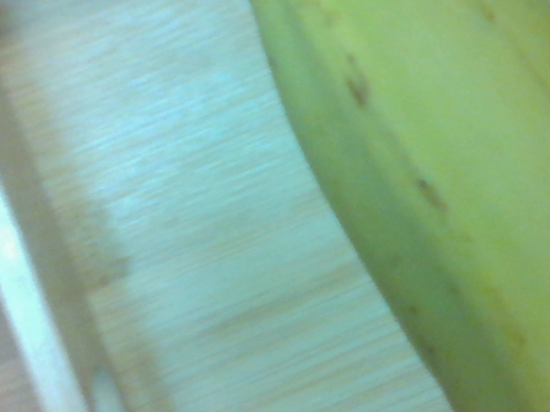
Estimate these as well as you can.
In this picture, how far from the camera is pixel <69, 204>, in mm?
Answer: About 243 millimetres from the camera.
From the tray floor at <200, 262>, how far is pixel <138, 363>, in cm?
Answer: Somewhere around 2.6 centimetres.
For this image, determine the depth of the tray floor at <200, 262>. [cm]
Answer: Roughly 24.2 centimetres.
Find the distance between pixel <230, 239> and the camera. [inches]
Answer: Approximately 9.5 inches.
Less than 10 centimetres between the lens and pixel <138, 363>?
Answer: no
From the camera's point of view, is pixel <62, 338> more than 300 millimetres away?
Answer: no
